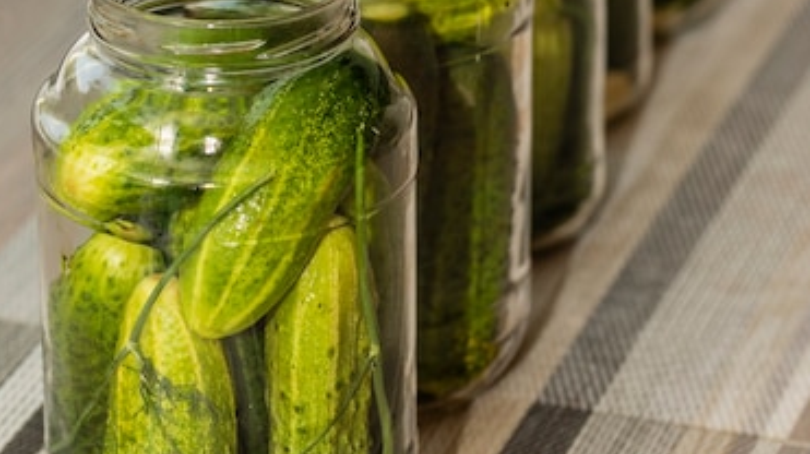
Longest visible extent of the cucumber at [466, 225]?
Maybe 0.114 metres.

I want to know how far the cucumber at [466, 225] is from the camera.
Its depth is about 1.078 metres.

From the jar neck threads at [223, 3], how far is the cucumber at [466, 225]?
Roughly 0.132 metres.

